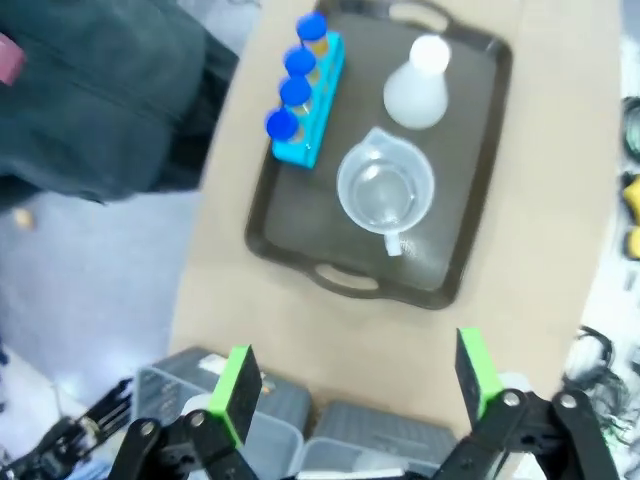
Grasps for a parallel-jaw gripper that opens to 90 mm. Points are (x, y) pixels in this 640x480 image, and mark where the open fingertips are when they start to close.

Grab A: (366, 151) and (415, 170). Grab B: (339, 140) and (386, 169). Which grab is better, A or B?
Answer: B

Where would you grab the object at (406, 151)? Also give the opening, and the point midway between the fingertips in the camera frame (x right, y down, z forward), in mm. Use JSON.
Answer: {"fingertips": [[325, 159], [373, 183]], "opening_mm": 57, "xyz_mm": [28, -80, 382]}

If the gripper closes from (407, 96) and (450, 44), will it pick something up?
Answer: Yes

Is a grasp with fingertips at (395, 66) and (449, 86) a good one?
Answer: Yes

